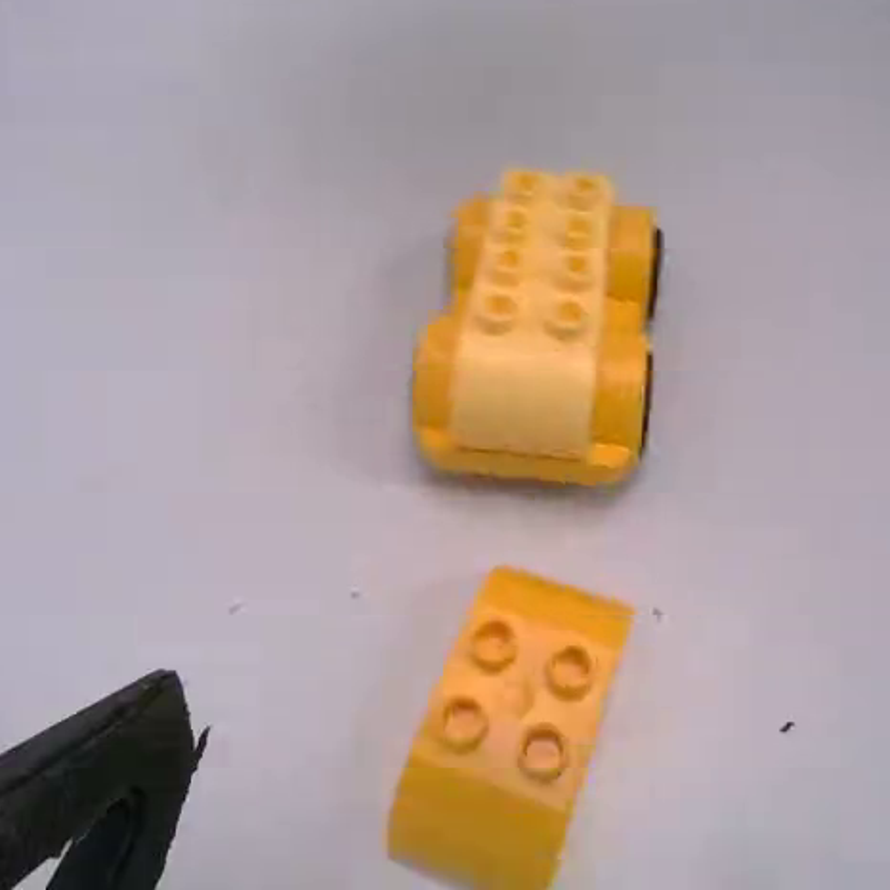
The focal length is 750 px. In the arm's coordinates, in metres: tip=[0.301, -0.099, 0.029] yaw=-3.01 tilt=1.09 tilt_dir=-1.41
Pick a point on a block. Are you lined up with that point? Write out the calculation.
Block: at (510, 726)
Going straight down, the gripper lands at: (573, 789)
Gap right in the picture ≈ -0.012 m
Gap up in the picture ≈ 0.011 m
Picture right, in the arm's axes = (cos(yaw), sin(yaw)) = (cos(-3.01), sin(-3.01)) = (-0.991, -0.131)
Picture up, in the arm's axes = (-sin(yaw), cos(yaw)) = (0.131, -0.991)
Move = gap right × picture right + gap up × picture up = -0.012 × (-0.991, -0.131) + 0.011 × (0.131, -0.991) = (0.013, -0.009) m
Goal = tip + move = (0.301, -0.099) + (0.013, -0.009) = (0.314, -0.108) m
Length of the move = √(0.013² + (-0.009)²) = 0.016 m
Lined up (within 0.02 m)? 0.016 < 0.02, so yes
